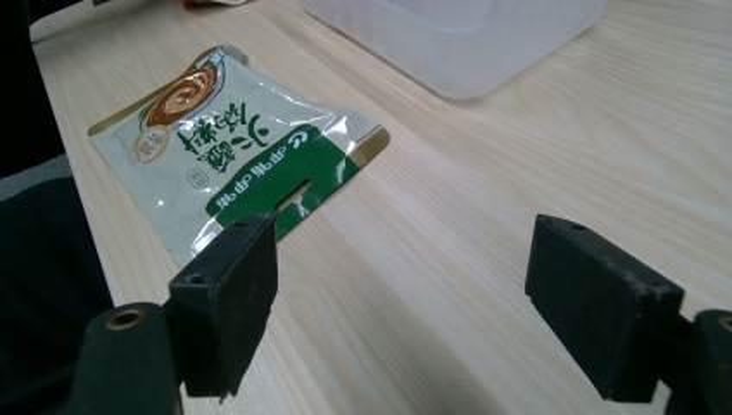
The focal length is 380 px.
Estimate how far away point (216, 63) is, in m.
0.253
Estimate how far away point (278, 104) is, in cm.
23.0
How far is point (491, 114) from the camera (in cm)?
21.5
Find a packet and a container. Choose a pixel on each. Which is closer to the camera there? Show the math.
Packet: at (221, 142), depth ≈ 22.5 cm
Container: at (461, 44), depth ≈ 18.3 cm
Comparison: 18.3 < 22.5
Answer: container
